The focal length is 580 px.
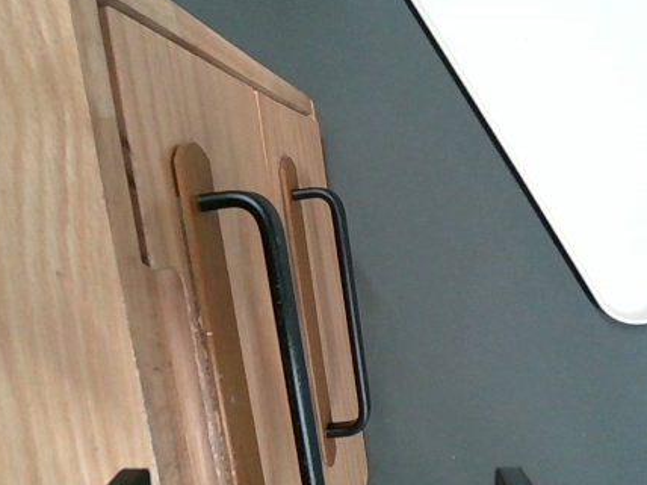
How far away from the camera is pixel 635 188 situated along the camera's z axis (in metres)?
0.456

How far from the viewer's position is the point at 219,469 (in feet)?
0.741

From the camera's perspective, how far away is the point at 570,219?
0.468 metres

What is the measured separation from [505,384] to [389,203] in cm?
18.8

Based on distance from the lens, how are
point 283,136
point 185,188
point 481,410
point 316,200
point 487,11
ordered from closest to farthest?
1. point 185,188
2. point 283,136
3. point 316,200
4. point 487,11
5. point 481,410

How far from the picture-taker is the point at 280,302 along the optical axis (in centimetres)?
23.3

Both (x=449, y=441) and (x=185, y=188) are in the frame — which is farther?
(x=449, y=441)

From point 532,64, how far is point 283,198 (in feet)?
0.798

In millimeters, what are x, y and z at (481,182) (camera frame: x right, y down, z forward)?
(132, -50, 484)

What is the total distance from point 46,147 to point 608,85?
419 millimetres

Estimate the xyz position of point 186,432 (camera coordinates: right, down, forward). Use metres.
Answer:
(-0.049, 0.069, 0.209)

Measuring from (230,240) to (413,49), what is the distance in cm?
29.7

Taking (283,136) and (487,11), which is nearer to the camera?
(283,136)

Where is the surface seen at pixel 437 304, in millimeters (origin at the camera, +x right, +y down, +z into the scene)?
(100, 54, 502)

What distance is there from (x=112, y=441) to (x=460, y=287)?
1.179 feet

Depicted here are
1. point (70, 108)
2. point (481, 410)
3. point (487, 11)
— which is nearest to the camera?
point (70, 108)

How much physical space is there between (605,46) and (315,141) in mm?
240

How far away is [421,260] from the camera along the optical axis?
0.501 m

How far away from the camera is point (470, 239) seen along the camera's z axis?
49.0 cm

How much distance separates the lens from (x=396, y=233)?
1.653 ft

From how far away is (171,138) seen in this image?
0.232 metres

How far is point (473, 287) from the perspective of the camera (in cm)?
49.3

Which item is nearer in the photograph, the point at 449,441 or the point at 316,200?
the point at 316,200
